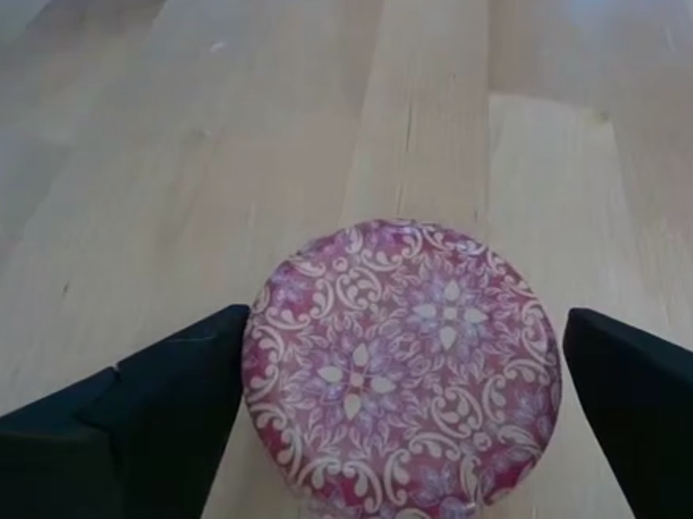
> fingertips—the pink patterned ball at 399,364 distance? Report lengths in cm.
1.8 cm
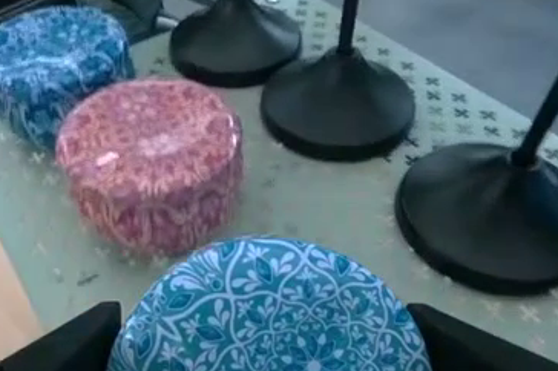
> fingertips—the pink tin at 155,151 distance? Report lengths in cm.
7.2 cm
